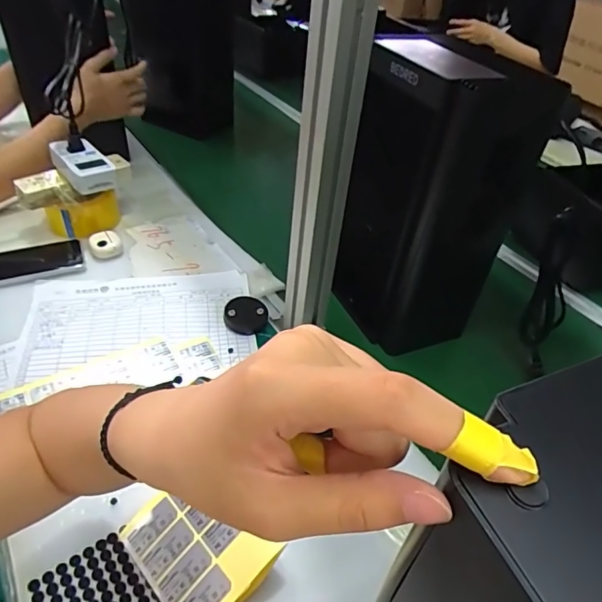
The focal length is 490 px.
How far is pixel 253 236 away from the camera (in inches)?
54.04

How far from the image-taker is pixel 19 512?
1.082 feet

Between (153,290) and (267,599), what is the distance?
429 millimetres

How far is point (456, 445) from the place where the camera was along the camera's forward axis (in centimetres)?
13.2

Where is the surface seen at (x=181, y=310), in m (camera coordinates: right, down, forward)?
(-0.166, 0.013, 0.676)

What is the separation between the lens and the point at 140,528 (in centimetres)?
44.5

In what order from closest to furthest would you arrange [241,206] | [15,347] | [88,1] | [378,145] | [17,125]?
1. [378,145]
2. [15,347]
3. [88,1]
4. [17,125]
5. [241,206]

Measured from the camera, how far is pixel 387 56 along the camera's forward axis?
51.4 cm

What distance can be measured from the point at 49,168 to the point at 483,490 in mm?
829

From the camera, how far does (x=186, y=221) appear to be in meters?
0.848

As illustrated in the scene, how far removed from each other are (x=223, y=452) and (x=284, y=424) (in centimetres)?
2.8

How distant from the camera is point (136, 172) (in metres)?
0.930

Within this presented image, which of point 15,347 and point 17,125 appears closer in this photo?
point 15,347

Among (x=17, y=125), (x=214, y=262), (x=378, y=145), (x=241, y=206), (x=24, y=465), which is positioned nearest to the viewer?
(x=24, y=465)

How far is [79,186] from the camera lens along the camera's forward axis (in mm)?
722

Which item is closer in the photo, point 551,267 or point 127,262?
point 551,267

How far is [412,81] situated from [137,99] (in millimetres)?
608

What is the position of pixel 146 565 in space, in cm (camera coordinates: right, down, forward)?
(-13.6, 23.4, 42.8)

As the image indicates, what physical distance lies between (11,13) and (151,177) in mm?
402

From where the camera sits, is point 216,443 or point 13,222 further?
point 13,222

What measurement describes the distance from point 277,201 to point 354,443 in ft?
3.989

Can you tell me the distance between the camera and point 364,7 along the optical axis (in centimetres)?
38.5

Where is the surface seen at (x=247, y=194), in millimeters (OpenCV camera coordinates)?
(-152, -303, 1387)
